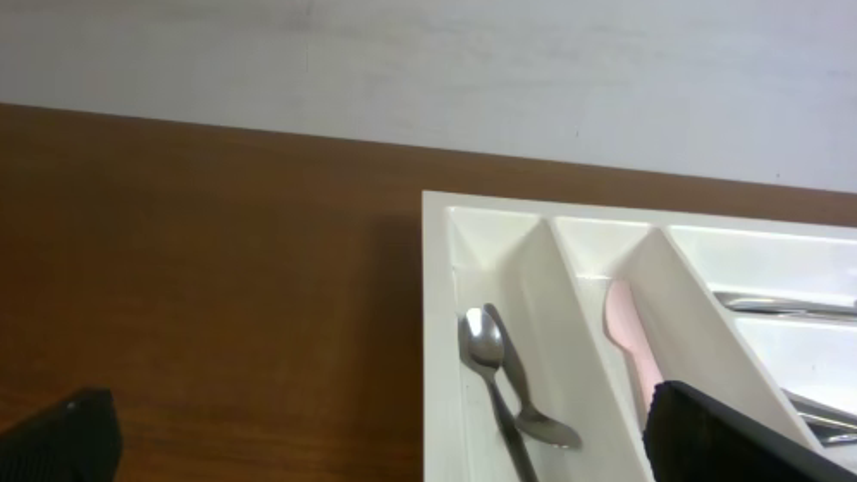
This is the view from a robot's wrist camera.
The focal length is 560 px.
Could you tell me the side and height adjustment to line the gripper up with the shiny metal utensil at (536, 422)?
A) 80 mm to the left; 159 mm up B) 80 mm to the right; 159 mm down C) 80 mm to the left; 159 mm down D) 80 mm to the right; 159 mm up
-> B)
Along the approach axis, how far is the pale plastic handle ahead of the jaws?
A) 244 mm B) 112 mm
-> A)
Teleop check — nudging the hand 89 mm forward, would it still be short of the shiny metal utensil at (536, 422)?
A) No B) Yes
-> B)
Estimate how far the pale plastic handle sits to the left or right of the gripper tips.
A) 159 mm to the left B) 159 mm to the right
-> B)
